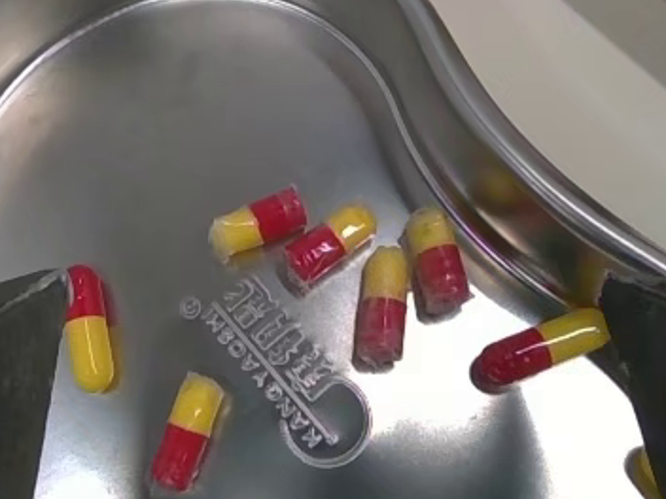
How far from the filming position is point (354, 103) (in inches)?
5.93

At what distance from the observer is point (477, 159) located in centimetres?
13.0

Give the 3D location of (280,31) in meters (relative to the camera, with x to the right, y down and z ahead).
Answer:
(-0.011, -0.046, 0.156)

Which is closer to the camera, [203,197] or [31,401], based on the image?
[31,401]

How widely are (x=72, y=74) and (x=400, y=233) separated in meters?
0.077

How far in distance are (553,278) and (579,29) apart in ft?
0.193

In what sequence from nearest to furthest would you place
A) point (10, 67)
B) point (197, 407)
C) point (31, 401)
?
point (31, 401) < point (197, 407) < point (10, 67)

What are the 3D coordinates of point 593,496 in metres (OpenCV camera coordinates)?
(0.042, 0.040, 0.125)

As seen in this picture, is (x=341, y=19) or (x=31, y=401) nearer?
(x=31, y=401)

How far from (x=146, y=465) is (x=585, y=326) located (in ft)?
0.260

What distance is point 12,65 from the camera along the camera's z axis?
150 mm

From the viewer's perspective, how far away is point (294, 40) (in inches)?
6.12

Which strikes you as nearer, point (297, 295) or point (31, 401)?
point (31, 401)

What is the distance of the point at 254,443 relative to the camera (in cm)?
13.0

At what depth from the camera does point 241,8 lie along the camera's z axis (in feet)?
0.518

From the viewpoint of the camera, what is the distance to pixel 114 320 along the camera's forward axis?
0.450 feet

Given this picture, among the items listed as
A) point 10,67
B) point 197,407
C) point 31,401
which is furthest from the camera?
point 10,67

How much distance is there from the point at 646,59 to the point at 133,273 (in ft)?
0.369

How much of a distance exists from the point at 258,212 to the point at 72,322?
1.55 inches

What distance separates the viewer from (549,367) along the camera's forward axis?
130 millimetres

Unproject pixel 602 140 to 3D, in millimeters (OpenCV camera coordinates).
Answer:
(53, -22, 151)

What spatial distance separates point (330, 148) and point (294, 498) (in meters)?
0.066

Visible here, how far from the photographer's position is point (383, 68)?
0.484 ft
